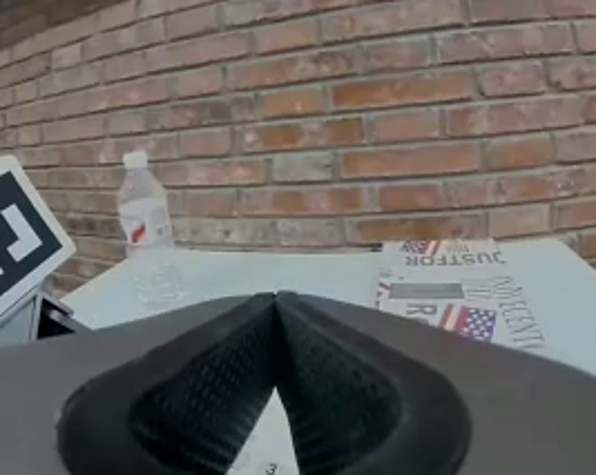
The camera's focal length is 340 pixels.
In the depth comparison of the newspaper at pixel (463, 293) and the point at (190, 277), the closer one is the newspaper at pixel (463, 293).
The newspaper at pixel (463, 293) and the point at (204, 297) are 35.7 centimetres apart.
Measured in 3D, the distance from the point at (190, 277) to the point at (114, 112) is 38.9 centimetres.
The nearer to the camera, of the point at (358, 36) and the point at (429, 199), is the point at (358, 36).
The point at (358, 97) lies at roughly 51.1 centimetres from the camera.
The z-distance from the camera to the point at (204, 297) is 52.1 centimetres.
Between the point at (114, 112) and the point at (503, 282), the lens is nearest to the point at (503, 282).
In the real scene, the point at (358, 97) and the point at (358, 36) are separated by 10.1 centimetres, point to point.
